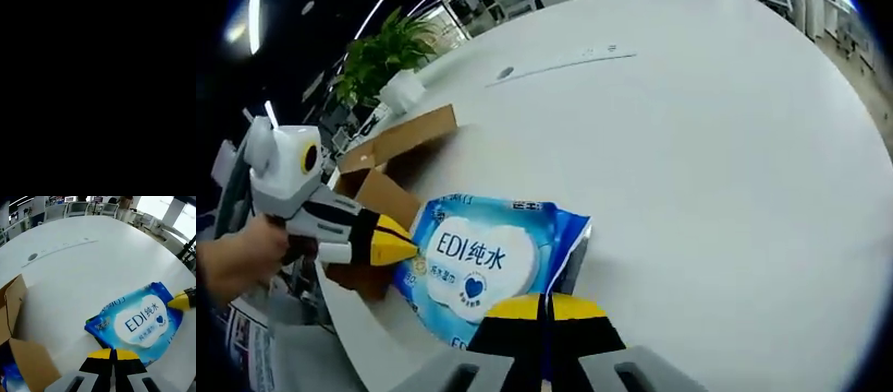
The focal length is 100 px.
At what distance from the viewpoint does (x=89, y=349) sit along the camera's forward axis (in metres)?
0.139

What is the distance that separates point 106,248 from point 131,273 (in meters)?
0.136

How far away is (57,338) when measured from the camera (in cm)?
14.4

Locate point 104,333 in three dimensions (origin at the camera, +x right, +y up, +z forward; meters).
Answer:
(0.008, -0.054, 0.122)

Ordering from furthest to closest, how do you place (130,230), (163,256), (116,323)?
(130,230), (163,256), (116,323)

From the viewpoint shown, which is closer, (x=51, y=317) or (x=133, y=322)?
(x=133, y=322)

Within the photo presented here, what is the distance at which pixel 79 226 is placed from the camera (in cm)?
44.7

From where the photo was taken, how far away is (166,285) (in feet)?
0.803

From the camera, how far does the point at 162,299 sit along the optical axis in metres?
0.160

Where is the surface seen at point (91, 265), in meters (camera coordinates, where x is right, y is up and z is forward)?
(-0.019, 0.076, 0.250)

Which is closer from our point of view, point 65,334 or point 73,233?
point 65,334

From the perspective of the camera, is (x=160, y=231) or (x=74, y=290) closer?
(x=74, y=290)

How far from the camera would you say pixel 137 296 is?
15.7 cm

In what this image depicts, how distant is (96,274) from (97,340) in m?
0.151

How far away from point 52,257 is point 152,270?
1.053 feet

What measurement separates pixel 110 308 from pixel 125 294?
0.083 m

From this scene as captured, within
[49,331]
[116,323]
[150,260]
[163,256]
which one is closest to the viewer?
[116,323]

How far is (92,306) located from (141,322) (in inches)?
3.77

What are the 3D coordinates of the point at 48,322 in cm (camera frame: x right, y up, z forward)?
(-9.5, -4.9, 15.8)

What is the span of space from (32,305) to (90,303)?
0.130 metres

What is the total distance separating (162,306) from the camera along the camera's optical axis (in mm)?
151

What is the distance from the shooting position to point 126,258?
0.953ft

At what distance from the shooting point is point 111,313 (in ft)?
0.442
